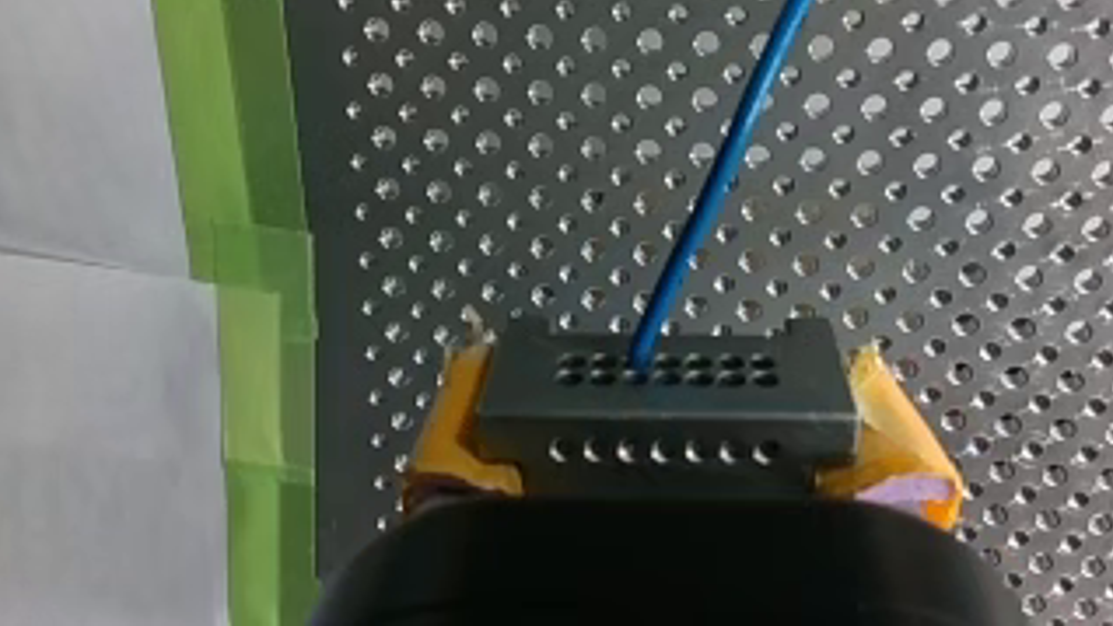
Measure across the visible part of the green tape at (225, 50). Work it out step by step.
Physical size ≈ 4.9 cm
Edge pixels: (184, 209), (302, 197)
Apparent size = sqrt((302 - 184)^2 + (209 - 197)^2) = 119 px
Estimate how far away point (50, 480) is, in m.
0.476
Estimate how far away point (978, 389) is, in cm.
40.1
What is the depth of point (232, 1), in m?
0.385
